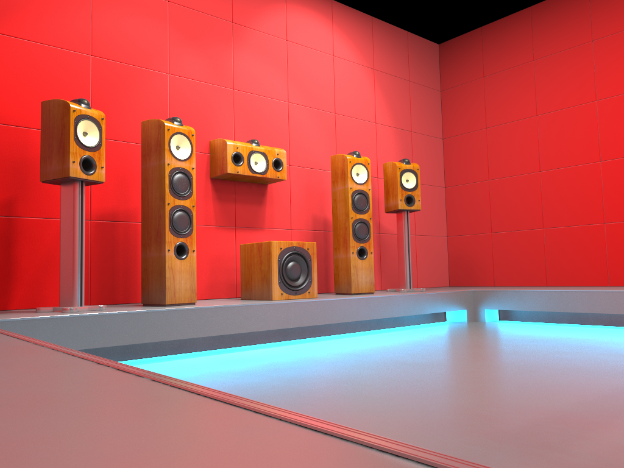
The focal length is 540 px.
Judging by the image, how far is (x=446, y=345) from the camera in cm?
293

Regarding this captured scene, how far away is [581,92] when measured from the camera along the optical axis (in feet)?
14.7

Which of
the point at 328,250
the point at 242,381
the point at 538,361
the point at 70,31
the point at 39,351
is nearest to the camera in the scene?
the point at 39,351

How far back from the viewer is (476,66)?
524cm

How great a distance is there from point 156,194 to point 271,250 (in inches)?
29.6

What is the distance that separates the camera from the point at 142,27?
11.4 feet

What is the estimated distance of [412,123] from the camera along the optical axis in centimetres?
522

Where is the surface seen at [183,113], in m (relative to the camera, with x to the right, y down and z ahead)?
(-0.86, -0.81, 3.63)

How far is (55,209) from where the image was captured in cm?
306

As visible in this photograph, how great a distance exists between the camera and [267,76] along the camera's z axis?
4.12 meters

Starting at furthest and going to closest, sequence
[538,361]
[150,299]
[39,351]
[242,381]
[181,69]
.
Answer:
[181,69] → [150,299] → [538,361] → [242,381] → [39,351]

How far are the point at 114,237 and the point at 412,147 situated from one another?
3.01 m

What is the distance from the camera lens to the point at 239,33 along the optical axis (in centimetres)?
397

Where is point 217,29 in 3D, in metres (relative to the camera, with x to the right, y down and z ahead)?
(-0.67, -1.46, 3.86)

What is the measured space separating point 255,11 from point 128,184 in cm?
172

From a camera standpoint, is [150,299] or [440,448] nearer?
[440,448]

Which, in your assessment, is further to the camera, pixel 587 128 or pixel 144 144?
pixel 587 128

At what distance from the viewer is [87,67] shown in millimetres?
3238

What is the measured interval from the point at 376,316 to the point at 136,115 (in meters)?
2.01

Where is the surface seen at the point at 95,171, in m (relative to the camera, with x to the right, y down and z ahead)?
(-1.08, -0.31, 2.69)

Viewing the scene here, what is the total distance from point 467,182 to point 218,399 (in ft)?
16.3

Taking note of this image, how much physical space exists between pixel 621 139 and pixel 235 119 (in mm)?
2996

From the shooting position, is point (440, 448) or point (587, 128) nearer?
point (440, 448)
